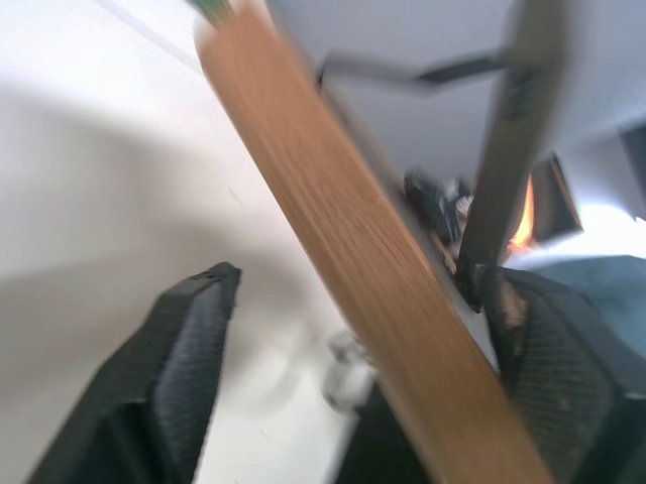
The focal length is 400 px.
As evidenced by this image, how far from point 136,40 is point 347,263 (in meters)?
0.31

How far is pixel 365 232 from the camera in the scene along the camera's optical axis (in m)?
0.10

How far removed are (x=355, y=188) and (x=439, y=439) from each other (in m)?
0.06

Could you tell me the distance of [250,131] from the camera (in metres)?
0.11

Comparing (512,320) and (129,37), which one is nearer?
(512,320)

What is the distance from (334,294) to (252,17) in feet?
0.27

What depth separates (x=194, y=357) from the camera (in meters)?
0.07

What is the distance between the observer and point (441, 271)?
0.10m

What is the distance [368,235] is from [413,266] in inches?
0.52

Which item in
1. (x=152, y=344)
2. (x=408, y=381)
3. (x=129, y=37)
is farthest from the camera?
(x=129, y=37)

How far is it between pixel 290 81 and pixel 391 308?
67 mm

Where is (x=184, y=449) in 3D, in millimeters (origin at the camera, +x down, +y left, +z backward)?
(35, 24, -67)

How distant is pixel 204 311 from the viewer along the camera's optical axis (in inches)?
3.16

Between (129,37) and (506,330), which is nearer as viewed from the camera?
(506,330)

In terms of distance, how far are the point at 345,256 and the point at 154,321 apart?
46 mm

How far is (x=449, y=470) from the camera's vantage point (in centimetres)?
8.4

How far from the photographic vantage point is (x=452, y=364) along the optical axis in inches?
3.48

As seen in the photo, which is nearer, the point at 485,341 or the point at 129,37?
the point at 485,341

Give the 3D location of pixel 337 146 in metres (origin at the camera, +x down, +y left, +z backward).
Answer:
(-0.025, -0.004, -0.104)

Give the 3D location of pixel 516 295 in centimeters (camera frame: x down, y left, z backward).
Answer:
(1.1, -4.0, -8.3)

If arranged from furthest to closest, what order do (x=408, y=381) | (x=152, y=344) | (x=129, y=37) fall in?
(x=129, y=37)
(x=408, y=381)
(x=152, y=344)

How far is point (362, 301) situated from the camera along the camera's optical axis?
0.09m

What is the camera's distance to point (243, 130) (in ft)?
0.36
